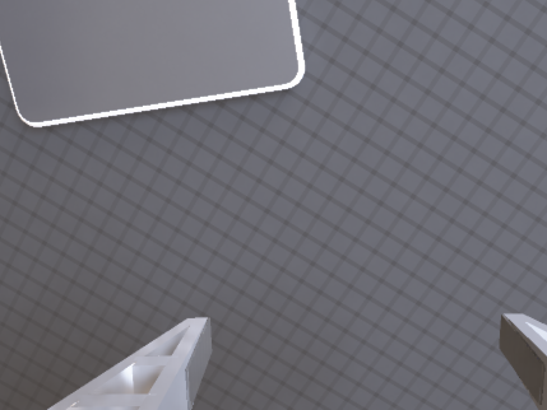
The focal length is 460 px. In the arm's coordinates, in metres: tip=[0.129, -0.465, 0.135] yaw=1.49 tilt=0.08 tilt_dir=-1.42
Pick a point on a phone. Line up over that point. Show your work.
Phone: pixel (149, 29)
Going straight down, the gripper lands at: (350, 198)
Gap right in the picture ≈ -0.092 m
Gap up in the picture ≈ 0.083 m
Picture right, in the arm's axes = (cos(yaw), sin(yaw)) = (cos(1.49), sin(1.49)) = (0.081, 0.997)
Picture up, in the arm's axes = (-sin(yaw), cos(yaw)) = (-0.997, 0.081)
Move = gap right * picture right + gap up * picture up = -0.092 * (0.081, 0.997) + 0.083 * (-0.997, 0.081) = (-0.090, -0.085) m
Target = tip + move = (0.129, -0.465) + (-0.090, -0.085) = (0.039, -0.550) m
Length of the move = sqrt((-0.090)^2 + (-0.085)^2) = 0.124 m
Lined up before moving (within 0.02 m)? 0.124 >= 0.02, so no
